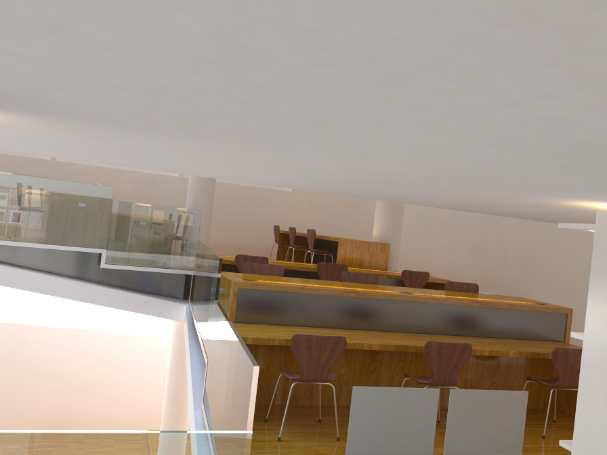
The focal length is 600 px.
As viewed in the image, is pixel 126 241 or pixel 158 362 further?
pixel 158 362

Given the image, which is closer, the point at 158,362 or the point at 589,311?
the point at 589,311

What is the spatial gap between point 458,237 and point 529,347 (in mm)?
5190

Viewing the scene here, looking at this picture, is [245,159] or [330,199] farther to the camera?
[330,199]

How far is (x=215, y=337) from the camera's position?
4206 mm

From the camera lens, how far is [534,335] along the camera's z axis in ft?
17.8

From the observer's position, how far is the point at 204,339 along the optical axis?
16.3ft

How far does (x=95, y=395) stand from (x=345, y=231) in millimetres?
5613

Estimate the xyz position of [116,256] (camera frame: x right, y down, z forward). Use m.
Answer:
(-2.25, 0.35, 7.24)

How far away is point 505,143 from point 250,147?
62 cm

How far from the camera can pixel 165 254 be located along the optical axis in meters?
7.46

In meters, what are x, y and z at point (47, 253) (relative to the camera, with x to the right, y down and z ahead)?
(-3.06, 0.31, 7.17)

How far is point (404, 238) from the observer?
11854mm

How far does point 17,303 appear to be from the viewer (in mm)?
10470

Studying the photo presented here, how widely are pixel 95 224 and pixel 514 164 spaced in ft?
21.7

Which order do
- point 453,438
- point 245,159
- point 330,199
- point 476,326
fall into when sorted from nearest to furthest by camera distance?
point 245,159, point 453,438, point 476,326, point 330,199

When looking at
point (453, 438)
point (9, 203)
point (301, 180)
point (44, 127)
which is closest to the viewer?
point (44, 127)

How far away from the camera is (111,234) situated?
284 inches

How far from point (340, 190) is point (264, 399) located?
262 cm

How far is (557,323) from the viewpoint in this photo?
5.49 m

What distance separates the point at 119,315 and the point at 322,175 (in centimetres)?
987

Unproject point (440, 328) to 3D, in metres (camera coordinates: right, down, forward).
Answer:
(1.16, 0.86, 5.13)

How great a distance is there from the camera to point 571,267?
753 centimetres
